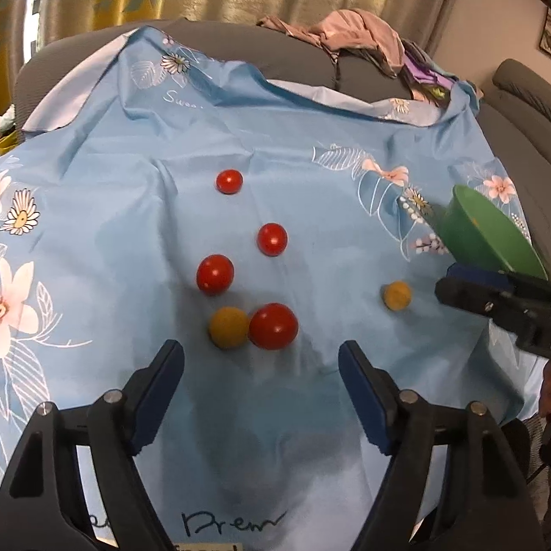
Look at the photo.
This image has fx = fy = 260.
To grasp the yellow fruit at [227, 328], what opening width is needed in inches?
1.0 inches.
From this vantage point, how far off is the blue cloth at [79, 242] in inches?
7.3 inches.
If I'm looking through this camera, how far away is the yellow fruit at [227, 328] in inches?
6.2 inches.
